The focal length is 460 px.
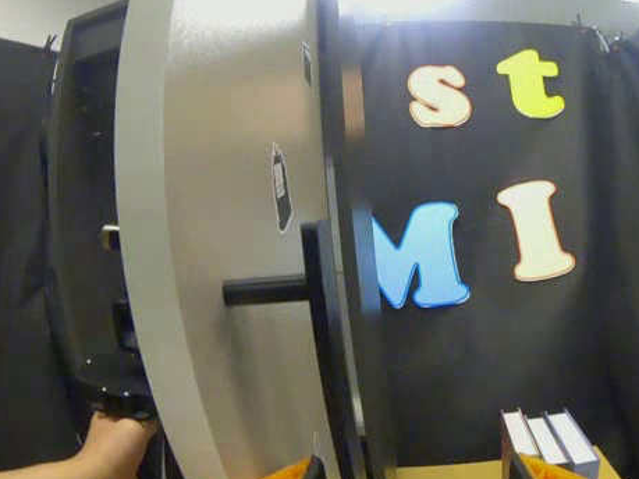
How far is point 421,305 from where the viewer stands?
986 millimetres

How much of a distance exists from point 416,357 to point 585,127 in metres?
0.918

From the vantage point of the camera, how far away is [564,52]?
126.2cm

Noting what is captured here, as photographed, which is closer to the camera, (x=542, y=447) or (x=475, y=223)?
(x=542, y=447)

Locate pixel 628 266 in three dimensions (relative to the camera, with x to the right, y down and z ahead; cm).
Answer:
(76.1, 6.9, 91.2)

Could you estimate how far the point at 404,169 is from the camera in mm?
1152

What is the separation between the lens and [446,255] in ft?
3.335

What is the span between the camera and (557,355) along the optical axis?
2.939ft

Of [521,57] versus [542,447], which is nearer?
[542,447]

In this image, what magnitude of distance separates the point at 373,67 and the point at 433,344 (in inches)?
39.09

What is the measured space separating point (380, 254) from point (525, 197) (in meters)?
0.419

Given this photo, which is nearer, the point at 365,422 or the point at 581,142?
the point at 365,422

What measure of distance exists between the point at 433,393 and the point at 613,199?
2.447 feet

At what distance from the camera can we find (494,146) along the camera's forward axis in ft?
3.771

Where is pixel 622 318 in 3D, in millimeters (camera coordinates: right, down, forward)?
(733, 215, 888)

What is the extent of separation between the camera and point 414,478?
2.346 ft

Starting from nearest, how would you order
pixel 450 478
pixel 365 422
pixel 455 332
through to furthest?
pixel 365 422, pixel 450 478, pixel 455 332

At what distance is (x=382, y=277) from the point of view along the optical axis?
102.4cm

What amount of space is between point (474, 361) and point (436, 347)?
94 mm

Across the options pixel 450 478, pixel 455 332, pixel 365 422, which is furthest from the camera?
pixel 455 332

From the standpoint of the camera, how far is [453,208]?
3.513 feet

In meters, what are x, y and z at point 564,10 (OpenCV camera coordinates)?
(0.884, -1.044, 1.325)

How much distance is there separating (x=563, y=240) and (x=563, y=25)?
1.019 meters
